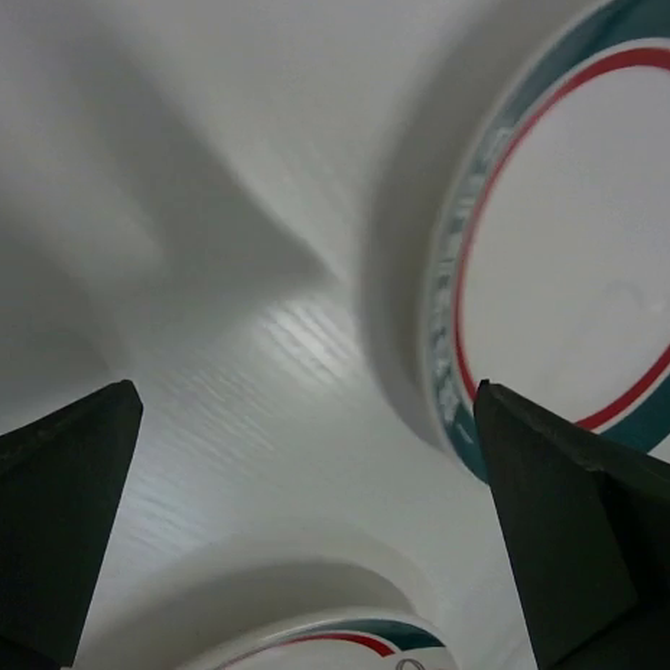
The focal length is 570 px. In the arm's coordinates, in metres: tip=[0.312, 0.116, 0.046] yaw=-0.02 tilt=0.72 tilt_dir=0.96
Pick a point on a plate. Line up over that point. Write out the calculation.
Plate: at (604, 254)
Spot straight below the gripper: (263, 358)
Gap right in the image ≈ 0.147 m
Gap up in the image ≈ 0.021 m
Image right, in the arm's axes = (cos(yaw), sin(yaw)) = (cos(-0.02), sin(-0.02)) = (1.000, -0.020)
Image up, in the arm's axes = (-sin(yaw), cos(yaw)) = (0.020, 1.000)
Move = gap right * image right + gap up * image up = 0.147 * (1.000, -0.020) + 0.021 * (0.020, 1.000) = (0.147, 0.018) m
Target = tip + move = (0.312, 0.116) + (0.147, 0.018) = (0.459, 0.134) m
Length of the move = sqrt(0.147^2 + 0.018^2) = 0.148 m
Lined up already (within 0.02 m)? 0.148 >= 0.02, so no
